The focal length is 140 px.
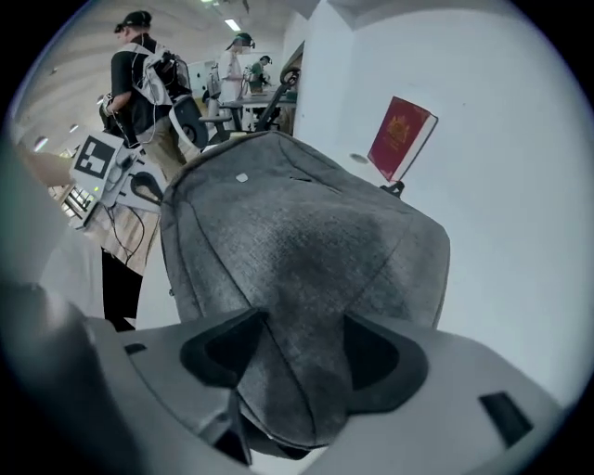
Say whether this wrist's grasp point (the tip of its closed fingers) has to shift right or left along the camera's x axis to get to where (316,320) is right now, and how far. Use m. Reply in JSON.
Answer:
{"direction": "right", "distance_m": 0.020}

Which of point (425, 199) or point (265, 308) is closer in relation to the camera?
point (265, 308)

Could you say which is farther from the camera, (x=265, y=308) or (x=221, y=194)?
(x=221, y=194)

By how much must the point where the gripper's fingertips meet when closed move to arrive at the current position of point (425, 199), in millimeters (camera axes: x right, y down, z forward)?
(333, -155, 174)

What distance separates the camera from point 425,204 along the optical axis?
282mm

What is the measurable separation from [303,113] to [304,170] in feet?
2.67

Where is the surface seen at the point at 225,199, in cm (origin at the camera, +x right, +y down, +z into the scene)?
(-9.0, -4.8, 15.6)

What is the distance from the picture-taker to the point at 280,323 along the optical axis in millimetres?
94

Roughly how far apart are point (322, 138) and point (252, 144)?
0.81m

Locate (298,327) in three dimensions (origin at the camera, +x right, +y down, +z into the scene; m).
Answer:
(0.000, 0.064, 0.092)

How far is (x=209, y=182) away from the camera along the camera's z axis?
219 mm

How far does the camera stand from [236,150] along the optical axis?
9.55 inches

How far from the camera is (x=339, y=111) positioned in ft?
2.05

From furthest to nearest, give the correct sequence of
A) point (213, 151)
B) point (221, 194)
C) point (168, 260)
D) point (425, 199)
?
point (425, 199)
point (213, 151)
point (221, 194)
point (168, 260)

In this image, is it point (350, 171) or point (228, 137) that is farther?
point (228, 137)

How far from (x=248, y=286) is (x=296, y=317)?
44 mm

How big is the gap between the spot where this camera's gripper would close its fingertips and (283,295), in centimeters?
1.2

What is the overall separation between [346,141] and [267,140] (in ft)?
1.79

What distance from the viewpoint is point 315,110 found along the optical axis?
27.35 inches

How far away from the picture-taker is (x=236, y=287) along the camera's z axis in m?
0.10

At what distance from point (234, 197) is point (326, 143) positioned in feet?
3.23

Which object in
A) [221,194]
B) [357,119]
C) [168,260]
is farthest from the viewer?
[357,119]

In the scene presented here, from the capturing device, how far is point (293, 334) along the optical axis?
0.292ft

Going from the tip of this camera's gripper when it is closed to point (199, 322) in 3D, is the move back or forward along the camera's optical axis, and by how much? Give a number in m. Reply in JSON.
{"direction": "back", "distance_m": 0.052}

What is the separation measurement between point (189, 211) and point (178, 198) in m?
0.09

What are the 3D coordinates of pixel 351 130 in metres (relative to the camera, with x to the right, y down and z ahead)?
(0.255, -0.531, 0.556)

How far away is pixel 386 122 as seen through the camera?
31.1 cm
